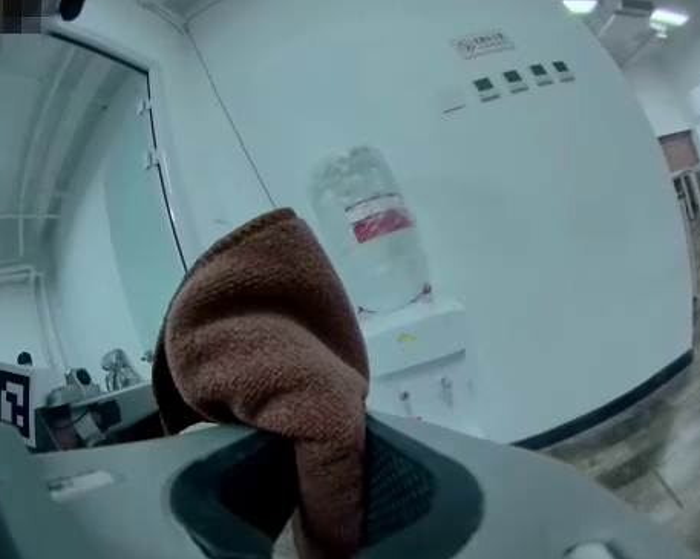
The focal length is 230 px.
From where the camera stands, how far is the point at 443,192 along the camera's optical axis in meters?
0.733

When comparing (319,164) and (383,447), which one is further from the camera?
(319,164)

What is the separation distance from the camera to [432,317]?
0.507m

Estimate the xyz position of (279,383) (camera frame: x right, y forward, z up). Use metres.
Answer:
(-0.025, 0.075, -0.037)

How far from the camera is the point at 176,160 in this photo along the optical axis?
0.732 metres

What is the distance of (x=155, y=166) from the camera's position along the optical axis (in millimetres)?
679

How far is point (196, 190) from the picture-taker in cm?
80.3

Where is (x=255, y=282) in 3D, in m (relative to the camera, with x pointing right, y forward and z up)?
(-0.035, 0.082, -0.001)

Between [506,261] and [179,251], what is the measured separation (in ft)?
3.673

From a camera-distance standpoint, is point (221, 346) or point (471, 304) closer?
point (221, 346)

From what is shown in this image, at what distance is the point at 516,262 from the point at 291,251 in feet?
2.781

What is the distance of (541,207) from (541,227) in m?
0.067

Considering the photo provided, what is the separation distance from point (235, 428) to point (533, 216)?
932 mm

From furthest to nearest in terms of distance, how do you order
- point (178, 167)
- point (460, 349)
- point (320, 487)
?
1. point (178, 167)
2. point (460, 349)
3. point (320, 487)

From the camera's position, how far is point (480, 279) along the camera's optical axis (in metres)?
0.735

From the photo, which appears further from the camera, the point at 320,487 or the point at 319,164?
the point at 319,164

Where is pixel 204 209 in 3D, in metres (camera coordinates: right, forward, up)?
(-0.581, 0.817, 0.294)

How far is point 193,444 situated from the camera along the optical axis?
0.054 m

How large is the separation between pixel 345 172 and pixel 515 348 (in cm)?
81.1

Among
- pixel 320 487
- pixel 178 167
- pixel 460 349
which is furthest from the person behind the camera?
pixel 178 167

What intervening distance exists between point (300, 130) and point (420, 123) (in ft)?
1.464

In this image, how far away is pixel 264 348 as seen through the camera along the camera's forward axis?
3.03 inches

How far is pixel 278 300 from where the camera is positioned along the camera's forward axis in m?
0.087
